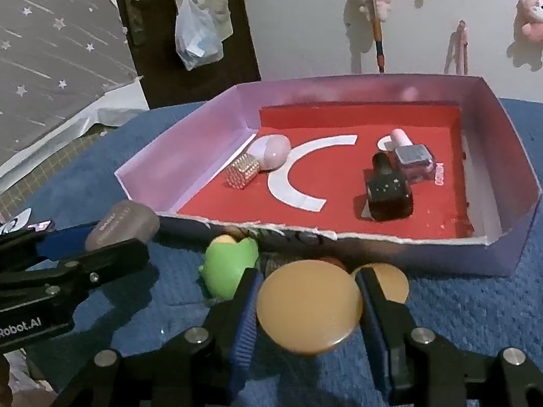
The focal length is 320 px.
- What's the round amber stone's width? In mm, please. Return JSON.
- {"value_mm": 37}
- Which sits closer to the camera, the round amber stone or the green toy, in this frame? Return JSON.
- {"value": "round amber stone"}
